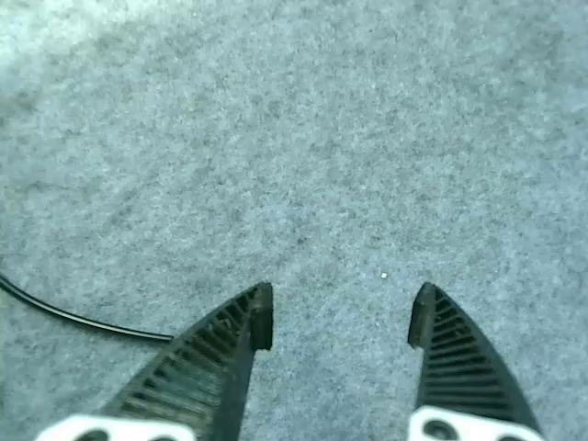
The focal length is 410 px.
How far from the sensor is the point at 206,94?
6.66 inches

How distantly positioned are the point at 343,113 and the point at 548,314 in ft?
0.361

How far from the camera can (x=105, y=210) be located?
0.518 ft

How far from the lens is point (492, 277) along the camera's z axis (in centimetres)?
15.7

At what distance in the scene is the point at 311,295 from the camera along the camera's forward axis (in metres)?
0.153

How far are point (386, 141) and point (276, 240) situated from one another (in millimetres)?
60

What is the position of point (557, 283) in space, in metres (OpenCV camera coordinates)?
(0.096, 0.024, 0.158)

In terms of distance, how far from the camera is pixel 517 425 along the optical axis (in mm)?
76

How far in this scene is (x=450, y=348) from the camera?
9.7 cm

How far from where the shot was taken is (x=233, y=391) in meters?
0.091

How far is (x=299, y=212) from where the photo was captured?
16.0 cm

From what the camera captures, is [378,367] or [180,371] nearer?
[180,371]

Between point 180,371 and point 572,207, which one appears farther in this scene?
point 572,207

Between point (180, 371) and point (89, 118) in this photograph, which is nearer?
point (180, 371)

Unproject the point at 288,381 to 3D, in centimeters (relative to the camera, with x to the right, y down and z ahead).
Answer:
(-0.5, 5.7, 14.7)

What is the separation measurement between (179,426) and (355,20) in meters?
0.166

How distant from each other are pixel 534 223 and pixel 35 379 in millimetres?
192
